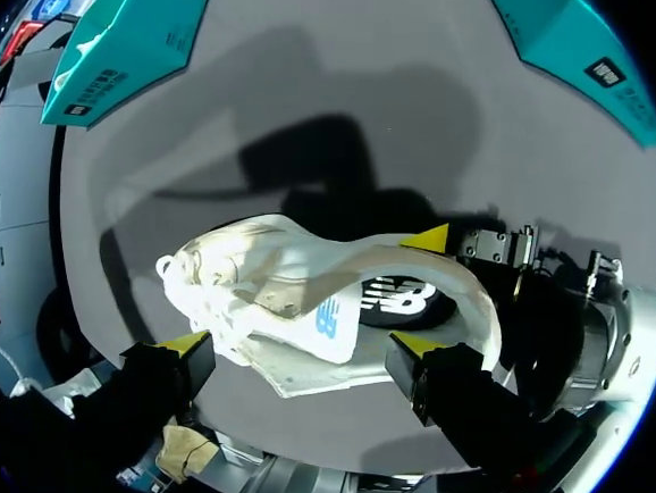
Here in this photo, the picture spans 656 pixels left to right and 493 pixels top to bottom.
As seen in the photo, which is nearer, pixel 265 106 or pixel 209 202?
pixel 265 106

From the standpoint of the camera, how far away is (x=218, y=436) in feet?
2.21

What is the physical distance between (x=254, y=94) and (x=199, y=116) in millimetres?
76

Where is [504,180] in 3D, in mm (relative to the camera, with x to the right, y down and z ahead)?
(163, -61, 171)

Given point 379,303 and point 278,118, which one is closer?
point 379,303

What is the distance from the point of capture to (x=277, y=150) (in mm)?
211

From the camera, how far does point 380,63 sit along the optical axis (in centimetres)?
17.5

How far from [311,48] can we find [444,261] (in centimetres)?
23.3

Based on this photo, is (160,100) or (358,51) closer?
(358,51)

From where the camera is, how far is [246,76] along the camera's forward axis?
0.20 metres

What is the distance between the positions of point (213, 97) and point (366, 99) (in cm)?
17.0

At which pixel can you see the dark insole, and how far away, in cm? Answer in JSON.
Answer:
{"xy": [398, 301], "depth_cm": 17.0}

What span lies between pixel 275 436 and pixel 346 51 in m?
0.52

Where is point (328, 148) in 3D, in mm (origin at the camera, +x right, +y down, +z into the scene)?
(1, -87, 202)

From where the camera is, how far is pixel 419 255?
0.13 metres

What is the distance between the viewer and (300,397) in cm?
25.7

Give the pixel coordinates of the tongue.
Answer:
(313, 335)

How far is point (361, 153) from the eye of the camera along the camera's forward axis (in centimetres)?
19.7

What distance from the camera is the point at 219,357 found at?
27.3 cm
